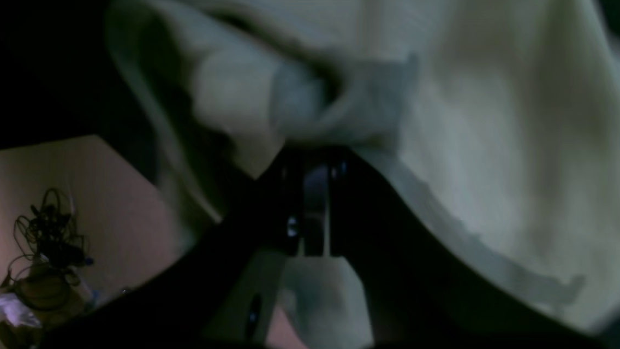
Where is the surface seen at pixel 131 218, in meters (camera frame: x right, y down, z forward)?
(-0.803, 0.199, 1.373)

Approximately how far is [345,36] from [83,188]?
1703mm

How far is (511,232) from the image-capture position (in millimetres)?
137

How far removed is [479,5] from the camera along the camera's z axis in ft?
0.396

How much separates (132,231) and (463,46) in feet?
5.161

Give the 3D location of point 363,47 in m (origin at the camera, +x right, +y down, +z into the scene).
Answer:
(0.025, -0.058, 0.136)

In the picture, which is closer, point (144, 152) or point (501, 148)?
point (501, 148)

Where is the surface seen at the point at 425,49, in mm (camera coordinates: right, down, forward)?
(52, -57, 133)

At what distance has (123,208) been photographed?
4.505 ft

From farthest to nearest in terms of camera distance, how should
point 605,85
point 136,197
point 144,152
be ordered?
point 136,197 → point 144,152 → point 605,85

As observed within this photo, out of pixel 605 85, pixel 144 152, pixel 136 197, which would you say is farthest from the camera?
pixel 136 197

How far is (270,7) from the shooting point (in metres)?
0.142

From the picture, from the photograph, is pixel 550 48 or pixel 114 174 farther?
pixel 114 174

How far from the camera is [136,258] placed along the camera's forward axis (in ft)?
4.736

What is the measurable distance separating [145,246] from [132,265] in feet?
0.571

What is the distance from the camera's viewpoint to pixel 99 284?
1628mm

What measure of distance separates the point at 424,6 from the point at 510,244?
116 millimetres

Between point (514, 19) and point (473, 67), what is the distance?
2.2 cm

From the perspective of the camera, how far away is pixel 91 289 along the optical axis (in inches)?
65.80

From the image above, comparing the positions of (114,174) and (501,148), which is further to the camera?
(114,174)

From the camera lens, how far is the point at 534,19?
11.5 cm

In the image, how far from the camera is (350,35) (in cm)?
13.6
